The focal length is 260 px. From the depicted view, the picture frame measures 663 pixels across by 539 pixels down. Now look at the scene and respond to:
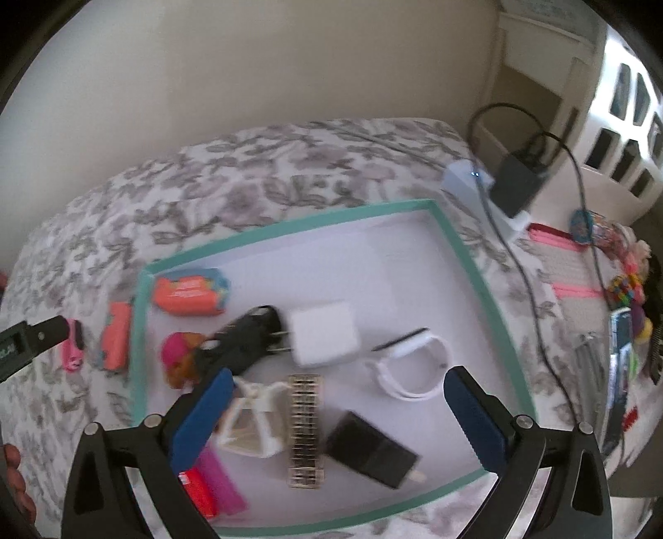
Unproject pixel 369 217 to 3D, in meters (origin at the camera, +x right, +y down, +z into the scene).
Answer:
(0.031, -0.069, 0.228)

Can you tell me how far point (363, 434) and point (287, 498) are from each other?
0.283 feet

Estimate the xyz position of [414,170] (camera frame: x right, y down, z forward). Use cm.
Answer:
(10.1, -15.7, 29.2)

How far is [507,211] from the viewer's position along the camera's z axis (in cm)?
21.7

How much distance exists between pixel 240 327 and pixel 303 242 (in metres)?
0.105

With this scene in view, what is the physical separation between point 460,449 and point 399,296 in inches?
5.35

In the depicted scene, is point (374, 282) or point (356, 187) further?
point (356, 187)

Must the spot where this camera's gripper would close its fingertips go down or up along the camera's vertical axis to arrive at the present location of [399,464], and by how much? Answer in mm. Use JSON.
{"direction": "down", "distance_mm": 61}

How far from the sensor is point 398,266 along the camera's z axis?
0.726ft

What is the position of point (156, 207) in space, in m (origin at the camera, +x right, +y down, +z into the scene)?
(-0.255, -0.120, 0.281)

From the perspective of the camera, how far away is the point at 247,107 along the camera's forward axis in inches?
14.04

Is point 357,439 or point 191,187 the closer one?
point 357,439

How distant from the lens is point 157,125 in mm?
330

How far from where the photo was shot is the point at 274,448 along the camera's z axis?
119 millimetres

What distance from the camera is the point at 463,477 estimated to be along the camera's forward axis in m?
0.132

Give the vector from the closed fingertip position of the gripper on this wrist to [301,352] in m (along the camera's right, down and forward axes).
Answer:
(-0.024, 0.003, 0.032)

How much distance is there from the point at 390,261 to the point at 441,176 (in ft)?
0.543

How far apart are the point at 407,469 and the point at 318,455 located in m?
0.058

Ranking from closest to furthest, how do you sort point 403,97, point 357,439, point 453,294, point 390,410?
point 357,439
point 390,410
point 453,294
point 403,97

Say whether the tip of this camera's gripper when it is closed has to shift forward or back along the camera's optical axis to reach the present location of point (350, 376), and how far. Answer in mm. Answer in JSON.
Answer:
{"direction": "forward", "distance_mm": 50}

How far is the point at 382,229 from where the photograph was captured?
0.787ft

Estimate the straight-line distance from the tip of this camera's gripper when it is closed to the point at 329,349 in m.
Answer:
0.034

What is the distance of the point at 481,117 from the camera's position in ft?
1.218

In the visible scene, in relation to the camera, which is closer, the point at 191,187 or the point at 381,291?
the point at 381,291

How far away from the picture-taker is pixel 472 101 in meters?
0.358

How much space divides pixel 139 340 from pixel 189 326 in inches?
2.00

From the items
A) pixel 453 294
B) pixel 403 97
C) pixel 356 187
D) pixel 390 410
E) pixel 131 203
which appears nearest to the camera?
pixel 390 410
